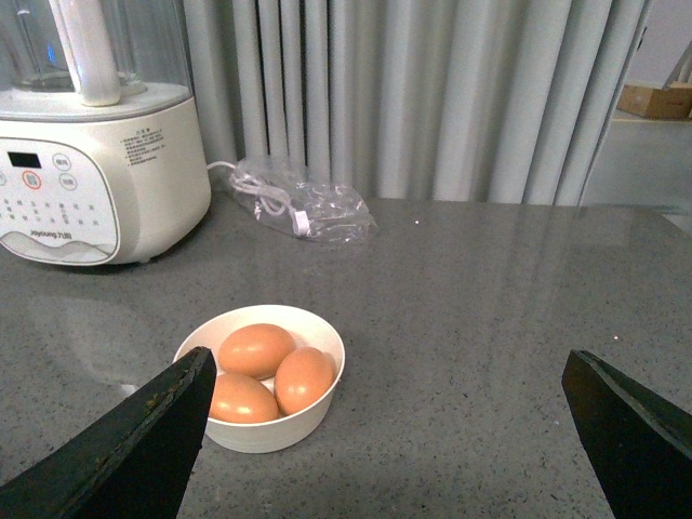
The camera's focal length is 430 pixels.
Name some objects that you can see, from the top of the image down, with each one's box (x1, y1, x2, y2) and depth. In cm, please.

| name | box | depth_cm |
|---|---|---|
| white kitchen appliance | [0, 0, 211, 266] | 39.6 |
| clear plastic bag | [208, 156, 376, 243] | 60.9 |
| white power cord | [207, 161, 309, 237] | 61.5 |
| white bowl | [174, 305, 345, 453] | 34.3 |
| brown egg | [217, 323, 295, 380] | 31.6 |
| brown egg | [275, 347, 334, 415] | 29.0 |
| brown egg | [210, 373, 279, 424] | 27.3 |

